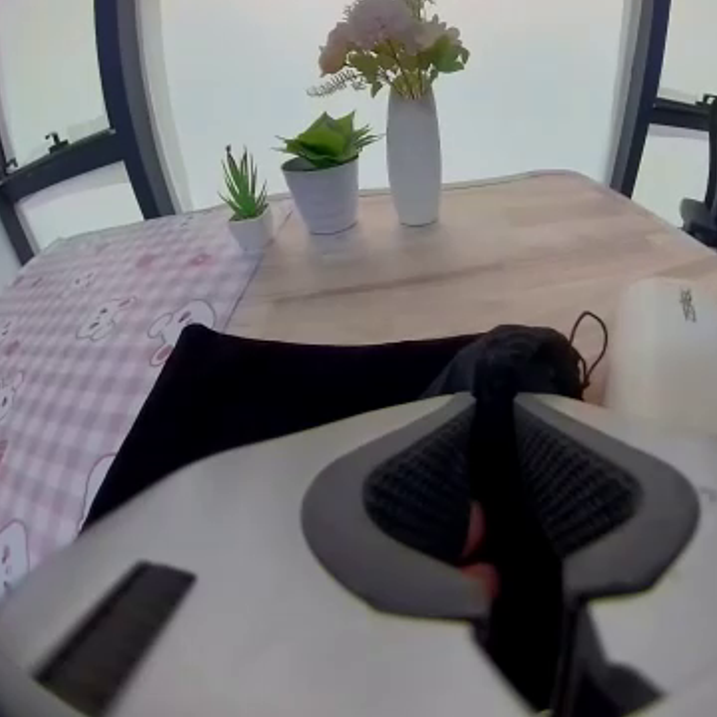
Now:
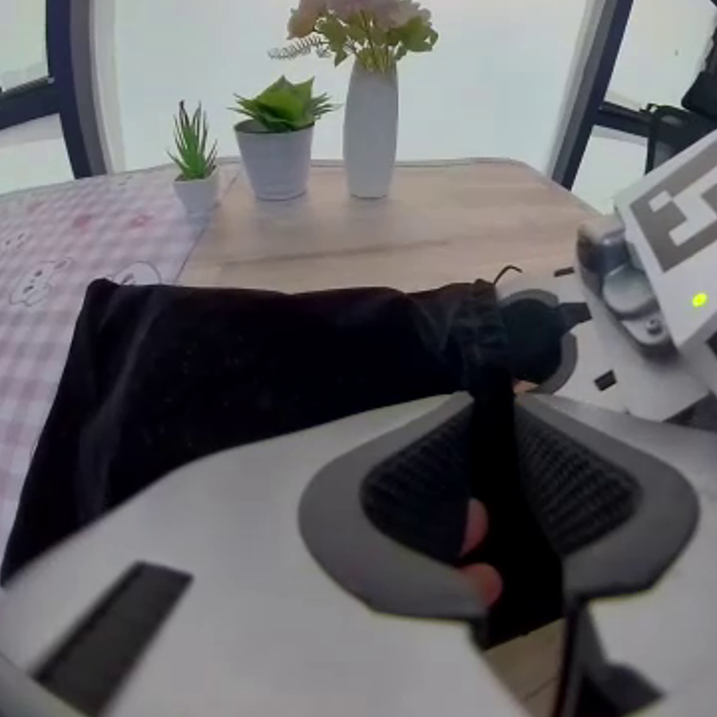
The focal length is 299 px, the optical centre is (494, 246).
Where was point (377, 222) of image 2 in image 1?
[428, 248]
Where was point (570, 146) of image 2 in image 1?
[627, 149]
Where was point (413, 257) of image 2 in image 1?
[463, 285]
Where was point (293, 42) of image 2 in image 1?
[328, 79]
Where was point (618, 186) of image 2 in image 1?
[683, 187]
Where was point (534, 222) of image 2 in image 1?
[590, 236]
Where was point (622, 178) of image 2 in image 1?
[686, 178]
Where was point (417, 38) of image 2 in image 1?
[447, 59]
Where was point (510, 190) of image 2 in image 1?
[563, 204]
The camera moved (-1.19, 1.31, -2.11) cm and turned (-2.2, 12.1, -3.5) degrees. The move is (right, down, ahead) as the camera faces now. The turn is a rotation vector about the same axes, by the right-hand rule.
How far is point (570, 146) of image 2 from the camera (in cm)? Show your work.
Match in image 1: (627, 149)
Lens distortion: too large to triangulate
Estimated depth ≈ 116.7 cm
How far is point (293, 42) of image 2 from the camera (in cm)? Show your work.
Match in image 1: (328, 79)
Lens distortion: too large to triangulate
Estimated depth ≈ 28.0 cm
